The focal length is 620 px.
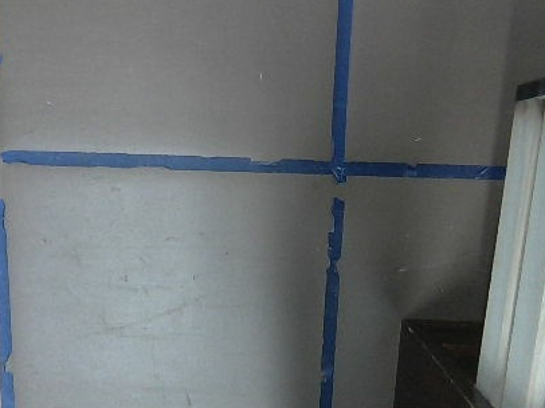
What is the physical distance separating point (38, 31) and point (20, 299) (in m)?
0.188

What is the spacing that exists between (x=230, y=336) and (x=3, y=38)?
0.258 m

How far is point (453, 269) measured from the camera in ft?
1.504

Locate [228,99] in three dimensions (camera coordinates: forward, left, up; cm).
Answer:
(43.7, 3.0, 7.1)

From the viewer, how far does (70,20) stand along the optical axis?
426mm

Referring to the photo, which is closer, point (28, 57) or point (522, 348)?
point (522, 348)

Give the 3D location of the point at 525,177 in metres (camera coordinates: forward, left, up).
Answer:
(0.333, -0.135, 0.014)

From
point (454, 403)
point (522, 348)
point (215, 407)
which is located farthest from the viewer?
point (215, 407)

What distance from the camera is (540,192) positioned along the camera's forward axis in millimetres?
318

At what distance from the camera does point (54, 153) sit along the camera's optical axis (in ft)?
1.432

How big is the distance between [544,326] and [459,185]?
0.158 metres

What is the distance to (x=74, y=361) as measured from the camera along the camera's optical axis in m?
0.456

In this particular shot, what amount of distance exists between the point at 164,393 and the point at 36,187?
17.8 cm

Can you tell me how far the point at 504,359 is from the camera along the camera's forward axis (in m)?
0.338

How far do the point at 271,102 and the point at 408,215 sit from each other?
127 millimetres

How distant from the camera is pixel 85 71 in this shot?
0.430 metres

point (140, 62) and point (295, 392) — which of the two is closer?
point (140, 62)

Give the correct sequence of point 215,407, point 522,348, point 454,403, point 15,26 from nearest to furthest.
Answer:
point 522,348 < point 454,403 < point 15,26 < point 215,407

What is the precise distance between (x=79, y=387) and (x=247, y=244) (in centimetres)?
16.7

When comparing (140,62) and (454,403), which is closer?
(454,403)

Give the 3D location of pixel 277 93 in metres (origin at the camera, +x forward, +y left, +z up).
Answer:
(0.437, -0.003, 0.076)

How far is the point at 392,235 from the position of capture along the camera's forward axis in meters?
0.454

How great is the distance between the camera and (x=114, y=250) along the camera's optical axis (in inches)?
17.59
